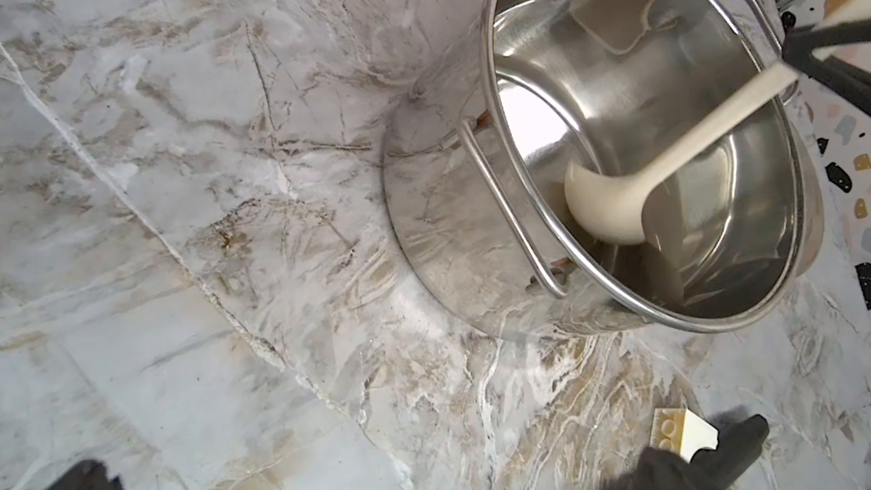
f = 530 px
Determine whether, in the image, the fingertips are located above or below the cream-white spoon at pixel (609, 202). Below
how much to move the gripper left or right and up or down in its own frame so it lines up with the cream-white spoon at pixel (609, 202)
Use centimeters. Right: 18.3 cm, down: 11.4 cm
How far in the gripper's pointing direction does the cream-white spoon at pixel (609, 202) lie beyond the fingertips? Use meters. 0.306 m
